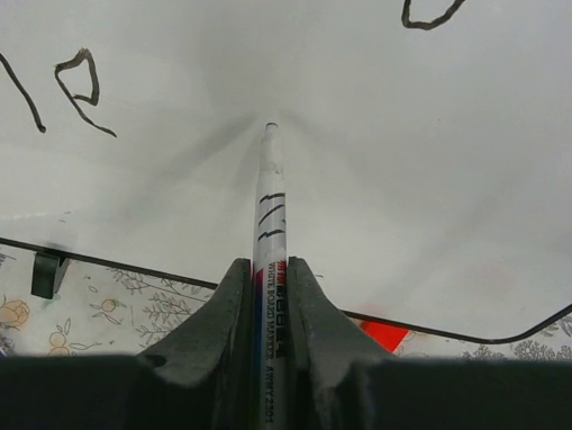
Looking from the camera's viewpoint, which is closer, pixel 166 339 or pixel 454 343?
pixel 166 339

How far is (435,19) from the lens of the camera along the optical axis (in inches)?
6.36

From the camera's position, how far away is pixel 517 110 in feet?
0.618

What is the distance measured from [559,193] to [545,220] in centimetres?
2.0

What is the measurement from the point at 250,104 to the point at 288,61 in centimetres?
2.6

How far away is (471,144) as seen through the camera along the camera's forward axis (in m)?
0.203

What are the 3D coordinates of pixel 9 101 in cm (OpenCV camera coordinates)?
(-11.8, -4.8, 20.1)

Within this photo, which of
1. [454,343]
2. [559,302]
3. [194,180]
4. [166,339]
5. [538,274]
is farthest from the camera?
[454,343]

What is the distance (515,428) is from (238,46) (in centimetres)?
16.5

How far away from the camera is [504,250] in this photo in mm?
261

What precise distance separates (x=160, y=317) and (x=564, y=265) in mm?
244

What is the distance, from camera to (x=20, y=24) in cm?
17.2

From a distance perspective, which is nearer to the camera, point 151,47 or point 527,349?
point 151,47

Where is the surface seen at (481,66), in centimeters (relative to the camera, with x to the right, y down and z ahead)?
(7.0, -5.3, 17.4)

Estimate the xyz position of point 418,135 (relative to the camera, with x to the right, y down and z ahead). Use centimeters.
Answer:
(5.4, -3.3, 20.2)

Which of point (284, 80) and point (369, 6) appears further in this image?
point (284, 80)

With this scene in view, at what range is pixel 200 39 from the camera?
0.173 m

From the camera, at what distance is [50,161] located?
229mm

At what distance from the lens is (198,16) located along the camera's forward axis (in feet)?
0.544

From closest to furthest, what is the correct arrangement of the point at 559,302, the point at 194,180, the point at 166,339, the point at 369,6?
the point at 166,339, the point at 369,6, the point at 194,180, the point at 559,302

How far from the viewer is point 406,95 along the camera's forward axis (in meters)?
0.186

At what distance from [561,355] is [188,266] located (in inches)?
11.68

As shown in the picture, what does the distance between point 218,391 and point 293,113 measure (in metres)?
0.167
